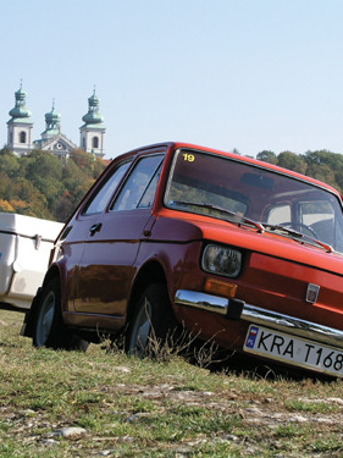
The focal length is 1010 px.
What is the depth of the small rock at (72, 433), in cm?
484.2
